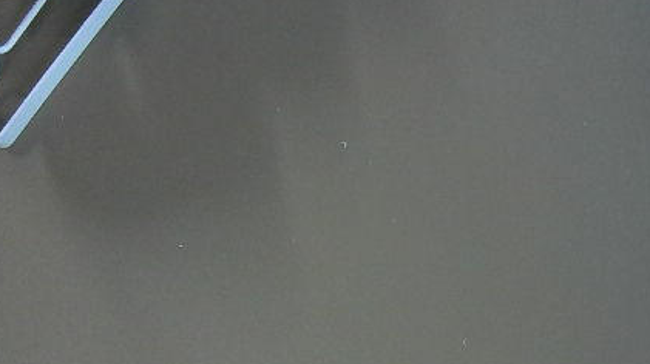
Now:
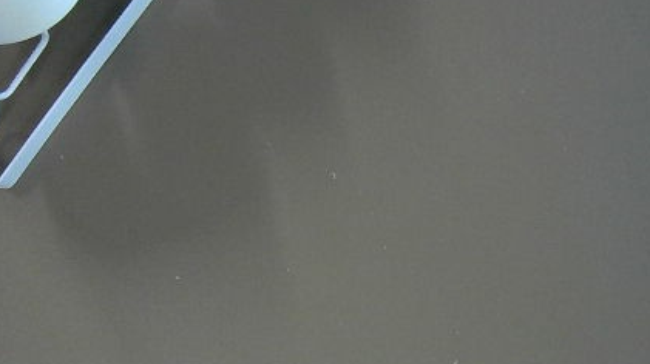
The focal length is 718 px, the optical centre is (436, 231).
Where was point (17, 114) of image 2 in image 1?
[17, 70]
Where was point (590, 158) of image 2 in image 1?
[610, 134]
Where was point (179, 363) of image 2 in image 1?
[181, 333]
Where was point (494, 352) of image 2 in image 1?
[505, 330]
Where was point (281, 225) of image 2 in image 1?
[290, 194]
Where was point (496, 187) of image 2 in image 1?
[512, 161]
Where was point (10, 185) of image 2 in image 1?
[7, 145]
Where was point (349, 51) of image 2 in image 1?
[365, 15]
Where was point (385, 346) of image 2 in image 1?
[393, 321]
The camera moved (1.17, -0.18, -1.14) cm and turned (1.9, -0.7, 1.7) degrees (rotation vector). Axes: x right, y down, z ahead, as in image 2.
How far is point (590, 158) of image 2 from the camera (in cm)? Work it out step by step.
Same point in image 1: (610, 134)
Lens distortion: small
With the camera's turn undone = (610, 134) rotated by (-1.9, 0.7, -1.7) degrees = (616, 153)
Disparity in x = 616 - 590 = 26 px
Pixels from centre = 616 - 436 = 180 px
Depth = (focal length * move right - pixels from centre * move ahead) / disparity = (718 * 1.17 - 180 * (-1.14)) / 26 = (840.06 - (-205.2)) / 26 = 1045.26 / 26 = 40.2 cm
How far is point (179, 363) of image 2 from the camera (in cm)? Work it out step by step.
Same point in image 1: (181, 333)
Lens distortion: small
With the camera's turn undone = (181, 333) rotated by (-1.9, 0.7, -1.7) degrees = (193, 364)
Disparity in x = 193 - 179 = 14 px
Pixels from centre = 193 - 436 = -243 px
Depth = (focal length * move right - pixels from centre * move ahead) / disparity = (718 * 1.17 - (-243) * (-1.14)) / 14 = (840.06 - 277.02) / 14 = 563.04 / 14 = 40.2 cm
